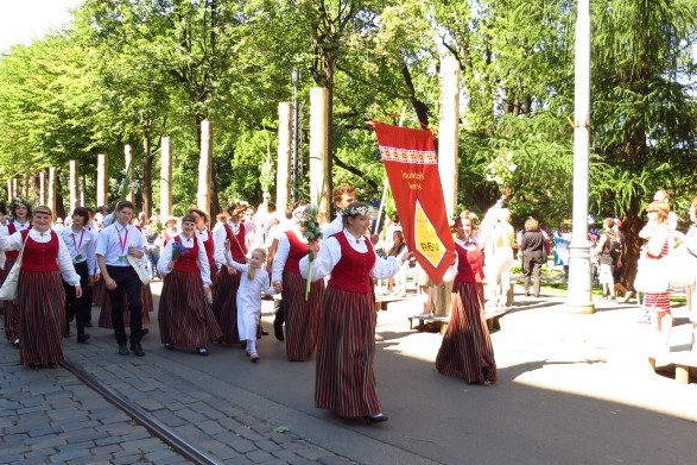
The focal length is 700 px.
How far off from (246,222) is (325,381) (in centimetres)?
575

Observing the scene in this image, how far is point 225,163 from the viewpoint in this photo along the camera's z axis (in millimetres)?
48921

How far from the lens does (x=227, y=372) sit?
8238mm

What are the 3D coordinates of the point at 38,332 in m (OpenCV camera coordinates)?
(-3.65, 1.18, 8.33)

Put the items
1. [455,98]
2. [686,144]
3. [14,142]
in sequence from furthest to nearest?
[14,142] → [686,144] → [455,98]

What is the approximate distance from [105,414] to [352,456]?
256 centimetres

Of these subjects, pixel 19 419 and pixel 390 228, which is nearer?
pixel 19 419

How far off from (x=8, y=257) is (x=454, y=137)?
7.68 meters

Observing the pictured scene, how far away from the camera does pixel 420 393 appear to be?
718cm

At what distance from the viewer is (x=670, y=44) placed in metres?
16.3

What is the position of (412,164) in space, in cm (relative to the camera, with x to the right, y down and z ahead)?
(65, -68, 702)

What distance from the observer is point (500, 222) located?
1406cm

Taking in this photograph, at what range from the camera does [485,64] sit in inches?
1106

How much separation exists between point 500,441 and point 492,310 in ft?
21.8

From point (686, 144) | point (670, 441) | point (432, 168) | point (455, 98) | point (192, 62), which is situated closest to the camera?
point (670, 441)

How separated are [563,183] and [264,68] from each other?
40.5 feet

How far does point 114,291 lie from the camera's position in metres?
9.39

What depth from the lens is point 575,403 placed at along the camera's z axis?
6.68 meters

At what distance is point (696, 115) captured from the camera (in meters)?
16.3

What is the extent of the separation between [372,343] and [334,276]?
68 centimetres

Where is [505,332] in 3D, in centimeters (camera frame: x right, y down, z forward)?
(256, 163, 1124)

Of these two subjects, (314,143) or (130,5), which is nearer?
(314,143)
